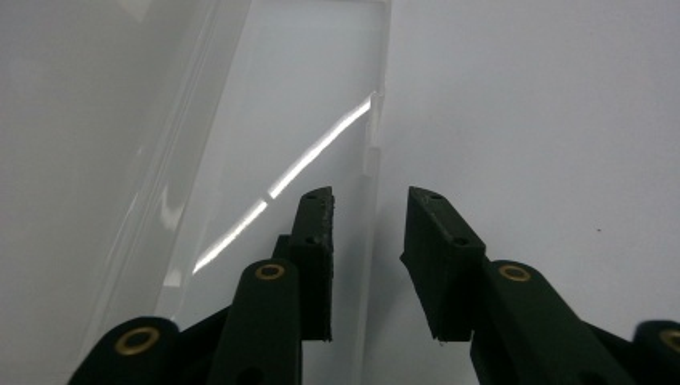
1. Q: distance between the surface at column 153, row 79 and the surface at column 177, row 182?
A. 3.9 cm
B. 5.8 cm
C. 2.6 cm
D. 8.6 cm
B
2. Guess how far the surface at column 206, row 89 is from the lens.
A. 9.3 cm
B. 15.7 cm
B
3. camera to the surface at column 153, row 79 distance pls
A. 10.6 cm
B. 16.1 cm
B
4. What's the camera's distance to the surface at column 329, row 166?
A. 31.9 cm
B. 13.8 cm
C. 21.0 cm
B
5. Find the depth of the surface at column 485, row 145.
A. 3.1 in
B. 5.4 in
B
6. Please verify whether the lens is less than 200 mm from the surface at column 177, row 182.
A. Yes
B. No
A
